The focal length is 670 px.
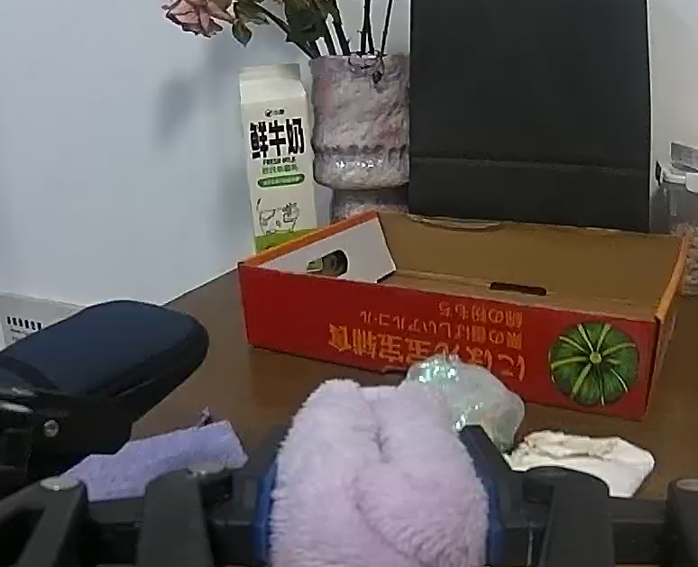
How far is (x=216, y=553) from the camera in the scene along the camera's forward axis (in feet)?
0.308

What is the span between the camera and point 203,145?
949mm

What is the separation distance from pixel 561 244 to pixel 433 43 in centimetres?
24.2

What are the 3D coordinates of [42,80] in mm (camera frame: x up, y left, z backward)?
(357, 544, -1063)

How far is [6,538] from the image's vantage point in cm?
7.7

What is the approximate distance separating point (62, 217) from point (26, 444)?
1084 mm

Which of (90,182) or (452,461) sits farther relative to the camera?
(90,182)

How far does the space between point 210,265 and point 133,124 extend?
256 millimetres

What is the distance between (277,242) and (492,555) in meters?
0.656

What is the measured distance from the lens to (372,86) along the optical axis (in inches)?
26.80

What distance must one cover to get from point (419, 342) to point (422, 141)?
29.9 centimetres

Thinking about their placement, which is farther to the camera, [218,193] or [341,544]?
[218,193]

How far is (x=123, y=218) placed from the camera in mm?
1060

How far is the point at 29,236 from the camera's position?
1189 mm

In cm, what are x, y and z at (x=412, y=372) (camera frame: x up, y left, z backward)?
(-4.8, -3.4, -36.0)

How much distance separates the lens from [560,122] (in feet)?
2.016

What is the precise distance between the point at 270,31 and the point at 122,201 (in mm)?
391

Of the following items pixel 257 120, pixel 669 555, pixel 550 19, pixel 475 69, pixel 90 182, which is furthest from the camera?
pixel 90 182

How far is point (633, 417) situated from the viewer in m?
0.391

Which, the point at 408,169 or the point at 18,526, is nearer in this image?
the point at 18,526

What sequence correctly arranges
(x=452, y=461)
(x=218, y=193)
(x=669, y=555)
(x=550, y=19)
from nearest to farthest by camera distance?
(x=669, y=555), (x=452, y=461), (x=550, y=19), (x=218, y=193)

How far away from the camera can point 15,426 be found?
0.483 feet

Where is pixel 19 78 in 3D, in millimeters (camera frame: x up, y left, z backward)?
(374, 608, -1088)
